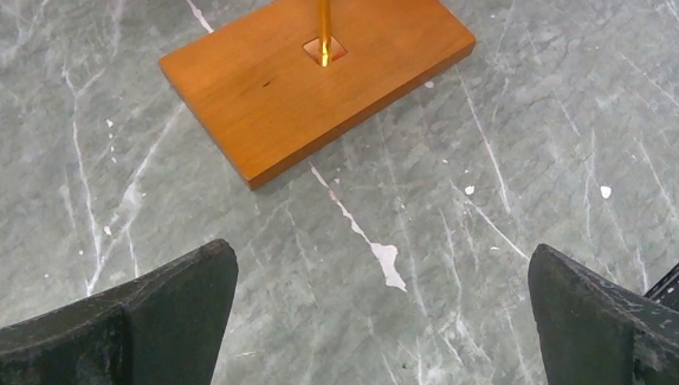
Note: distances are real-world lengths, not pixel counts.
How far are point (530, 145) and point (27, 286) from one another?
353 millimetres

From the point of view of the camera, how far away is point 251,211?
35.8 centimetres

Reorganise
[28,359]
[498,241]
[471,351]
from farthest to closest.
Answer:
[498,241] > [471,351] > [28,359]

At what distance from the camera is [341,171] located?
1.215 feet

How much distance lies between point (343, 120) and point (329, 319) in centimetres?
13.7

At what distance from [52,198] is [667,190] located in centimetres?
44.2

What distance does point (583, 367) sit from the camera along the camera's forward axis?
0.325 ft

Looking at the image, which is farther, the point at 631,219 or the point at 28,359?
the point at 631,219

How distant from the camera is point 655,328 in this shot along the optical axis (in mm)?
78

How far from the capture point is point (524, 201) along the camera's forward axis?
0.361m

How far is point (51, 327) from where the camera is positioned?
0.090 metres

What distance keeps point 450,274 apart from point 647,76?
0.838ft

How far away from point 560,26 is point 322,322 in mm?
324

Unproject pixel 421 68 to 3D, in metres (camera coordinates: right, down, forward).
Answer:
(0.063, -0.095, 0.384)

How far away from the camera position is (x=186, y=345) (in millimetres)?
120

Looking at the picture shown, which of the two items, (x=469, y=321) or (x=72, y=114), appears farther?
(x=72, y=114)

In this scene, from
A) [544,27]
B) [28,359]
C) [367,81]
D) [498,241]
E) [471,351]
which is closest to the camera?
[28,359]

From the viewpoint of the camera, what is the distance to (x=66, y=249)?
0.347m

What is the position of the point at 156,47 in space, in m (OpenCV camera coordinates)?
(-0.139, -0.111, 0.412)

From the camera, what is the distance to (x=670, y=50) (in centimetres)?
42.1

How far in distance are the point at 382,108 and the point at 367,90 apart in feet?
0.069

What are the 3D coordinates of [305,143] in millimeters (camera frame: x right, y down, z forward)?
(-22, -33, 357)

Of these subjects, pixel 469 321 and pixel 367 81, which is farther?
pixel 367 81
